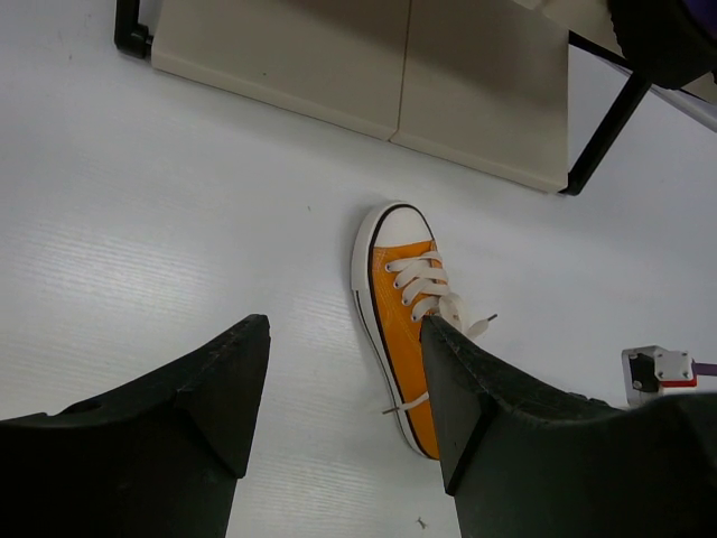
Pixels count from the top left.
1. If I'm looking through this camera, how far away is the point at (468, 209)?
About 19.3in
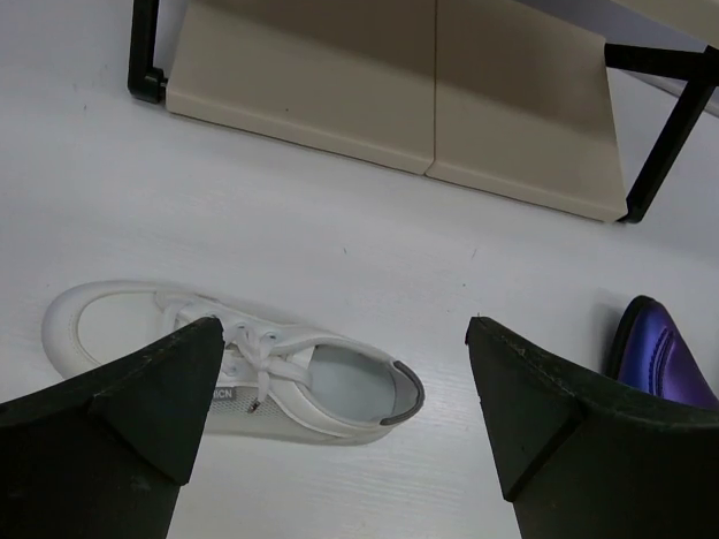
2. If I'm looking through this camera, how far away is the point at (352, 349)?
About 11.4in
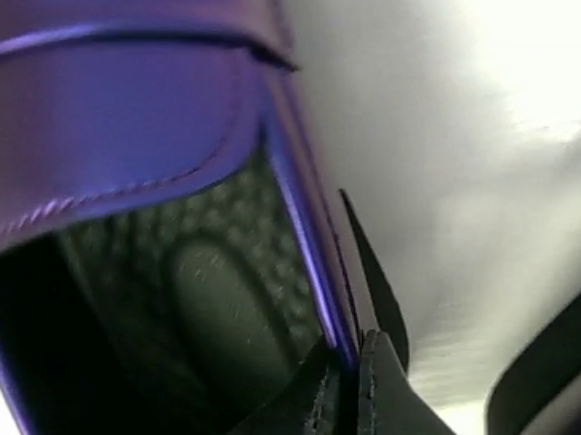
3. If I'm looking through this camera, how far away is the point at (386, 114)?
About 7.0in
